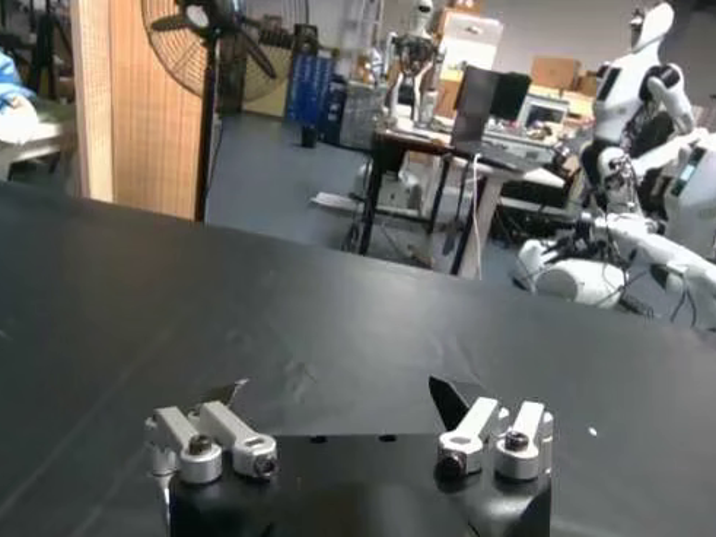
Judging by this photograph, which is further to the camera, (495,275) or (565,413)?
(495,275)

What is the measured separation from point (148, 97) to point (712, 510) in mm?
1980

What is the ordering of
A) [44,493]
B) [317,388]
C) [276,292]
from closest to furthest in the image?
[44,493]
[317,388]
[276,292]

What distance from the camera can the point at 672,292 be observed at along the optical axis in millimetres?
1567

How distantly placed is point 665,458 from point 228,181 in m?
3.637

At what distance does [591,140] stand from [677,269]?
53.56 inches

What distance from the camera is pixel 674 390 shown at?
0.469 metres

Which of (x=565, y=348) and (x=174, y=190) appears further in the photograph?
(x=174, y=190)

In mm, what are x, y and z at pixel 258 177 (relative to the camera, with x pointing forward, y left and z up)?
(4020, 844, 769)

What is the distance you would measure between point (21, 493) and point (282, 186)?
12.513 feet

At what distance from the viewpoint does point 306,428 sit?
1.057ft

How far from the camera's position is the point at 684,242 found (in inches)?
65.38

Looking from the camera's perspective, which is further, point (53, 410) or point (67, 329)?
point (67, 329)

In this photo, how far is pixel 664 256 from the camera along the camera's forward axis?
1430 millimetres

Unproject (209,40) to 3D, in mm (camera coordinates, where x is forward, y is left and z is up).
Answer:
(1287, 407, 623)

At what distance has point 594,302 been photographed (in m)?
2.588

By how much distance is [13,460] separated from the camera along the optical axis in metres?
0.249

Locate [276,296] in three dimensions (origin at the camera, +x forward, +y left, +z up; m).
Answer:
(0.479, 0.083, -0.029)

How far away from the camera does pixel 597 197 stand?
102.76 inches

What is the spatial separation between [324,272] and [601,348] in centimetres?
30.4

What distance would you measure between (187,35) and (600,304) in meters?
2.284

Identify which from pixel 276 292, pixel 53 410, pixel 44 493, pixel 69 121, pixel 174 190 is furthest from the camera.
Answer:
pixel 174 190

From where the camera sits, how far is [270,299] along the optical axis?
1.553 feet
